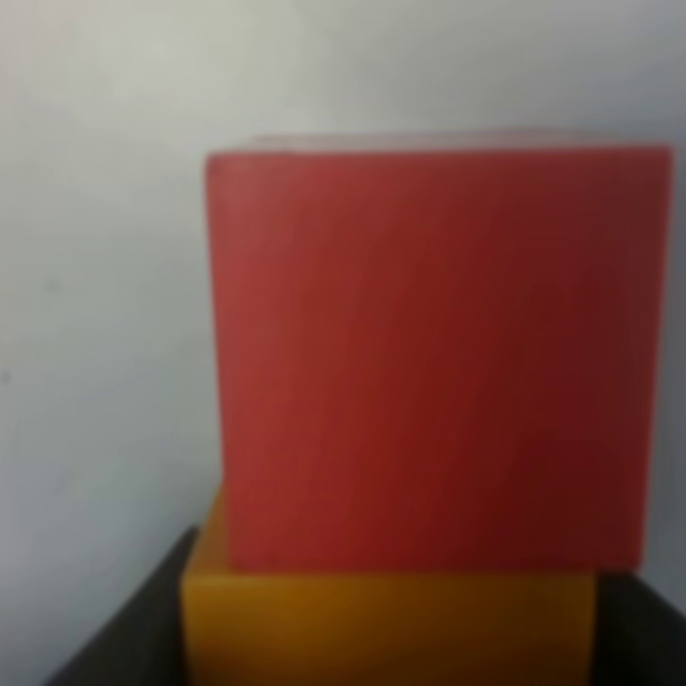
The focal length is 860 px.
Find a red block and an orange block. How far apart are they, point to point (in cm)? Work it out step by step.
Red block: at (435, 359), depth ≈ 8.1 cm
Orange block: at (385, 629), depth ≈ 9.3 cm
Difference in the image plane ≈ 3.0 cm
Depth difference = 9.3 - 8.1 = 1.2 cm
Distance = √(difference in the image plane² + depth difference²) = √(3.0² + 1.2²) = 3.2 cm
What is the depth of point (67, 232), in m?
0.117
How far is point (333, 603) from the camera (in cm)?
9.2
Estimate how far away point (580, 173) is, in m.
0.076
